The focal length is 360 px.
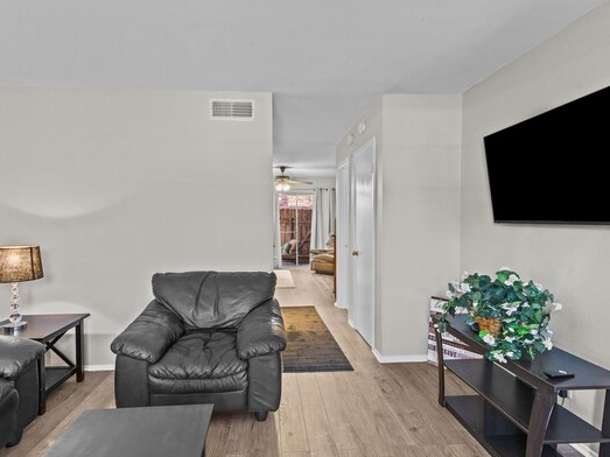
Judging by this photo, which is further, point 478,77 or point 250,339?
point 478,77

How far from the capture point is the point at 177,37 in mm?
2194

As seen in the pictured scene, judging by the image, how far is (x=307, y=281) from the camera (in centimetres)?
759

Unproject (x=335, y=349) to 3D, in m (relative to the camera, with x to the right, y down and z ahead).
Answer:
(0.30, 1.23, 3.70)

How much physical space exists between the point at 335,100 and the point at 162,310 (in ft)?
8.06

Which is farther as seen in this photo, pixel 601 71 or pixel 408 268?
pixel 408 268

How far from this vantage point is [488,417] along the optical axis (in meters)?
2.17

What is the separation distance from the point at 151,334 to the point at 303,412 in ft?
3.89

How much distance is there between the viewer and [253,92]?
10.6ft

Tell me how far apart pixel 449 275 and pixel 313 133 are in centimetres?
252

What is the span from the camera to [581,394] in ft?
7.15

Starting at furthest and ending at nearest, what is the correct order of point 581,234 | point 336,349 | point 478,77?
point 336,349 → point 478,77 → point 581,234

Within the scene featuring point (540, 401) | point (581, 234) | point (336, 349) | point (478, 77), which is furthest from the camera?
point (336, 349)

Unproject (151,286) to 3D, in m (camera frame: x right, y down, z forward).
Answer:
(-1.41, 0.52, 3.20)

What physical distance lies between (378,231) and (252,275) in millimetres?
1277

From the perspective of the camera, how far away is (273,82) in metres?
2.98

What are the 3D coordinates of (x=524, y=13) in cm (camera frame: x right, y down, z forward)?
(122, -121, 205)

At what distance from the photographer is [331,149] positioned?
595cm

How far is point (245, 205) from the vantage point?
10.8 feet

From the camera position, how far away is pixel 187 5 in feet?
6.10

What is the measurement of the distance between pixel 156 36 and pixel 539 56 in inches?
97.6

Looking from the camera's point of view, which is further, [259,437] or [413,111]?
[413,111]

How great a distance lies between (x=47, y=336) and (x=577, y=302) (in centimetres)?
336
